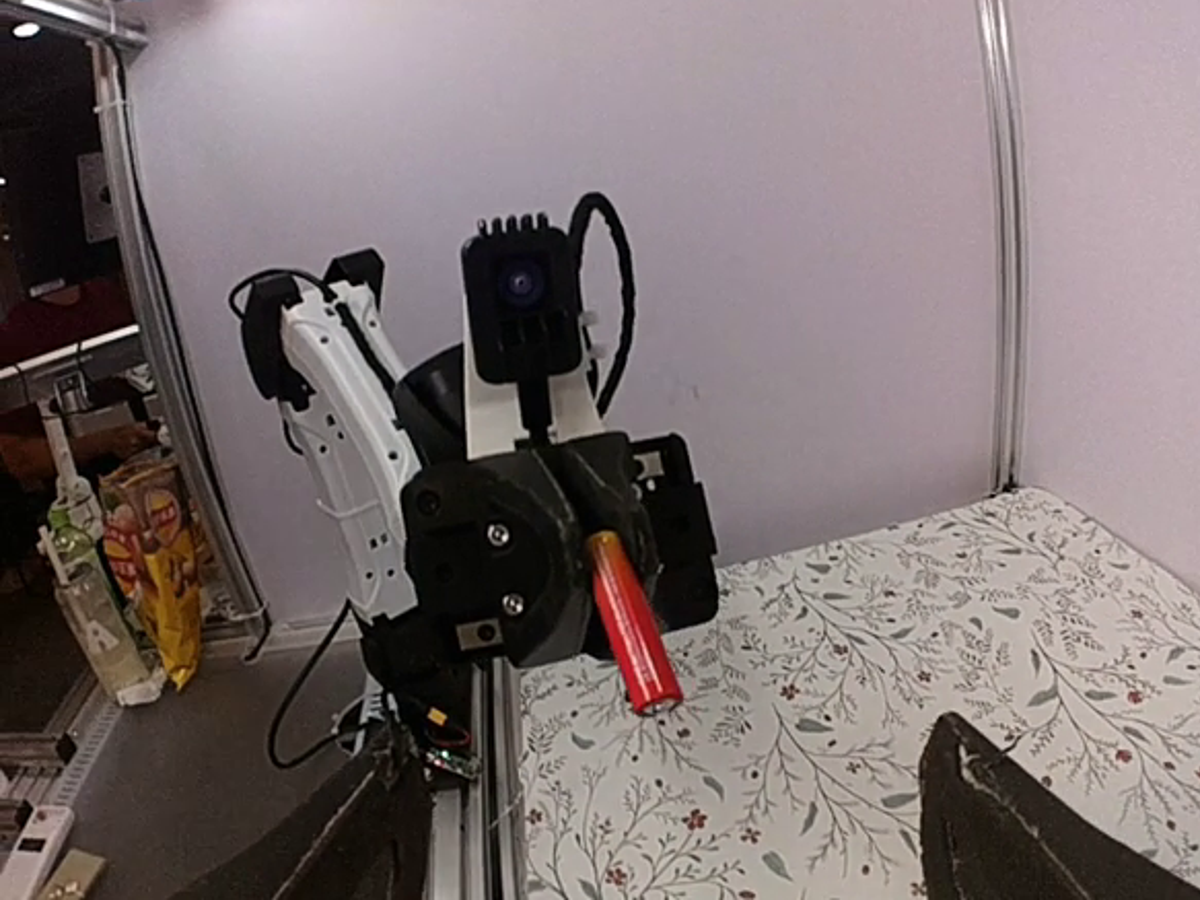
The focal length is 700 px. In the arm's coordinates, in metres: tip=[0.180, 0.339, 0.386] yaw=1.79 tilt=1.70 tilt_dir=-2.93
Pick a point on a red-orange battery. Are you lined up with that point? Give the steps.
Red-orange battery: at (620, 596)
Where the gripper would land if lowered vertically: below the picture
Offset right in the picture ≈ -0.010 m
Offset up in the picture ≈ 0.048 m
Picture right, in the arm's axes = (cos(yaw), sin(yaw)) = (cos(1.79), sin(1.79)) = (-0.217, 0.976)
Picture up, in the arm's axes = (-sin(yaw), cos(yaw)) = (-0.976, -0.217)
Move = offset right × picture right + offset up × picture up = -0.010 × (-0.217, 0.976) + 0.048 × (-0.976, -0.217) = (-0.045, -0.020) m
Target = tip + move = (0.180, 0.339) + (-0.045, -0.020) = (0.135, 0.319) m
Length of the move = √((-0.045)² + (-0.020)²) = 0.049 m
Lined up (within 0.02 m)? 0.049 ≥ 0.02, so no
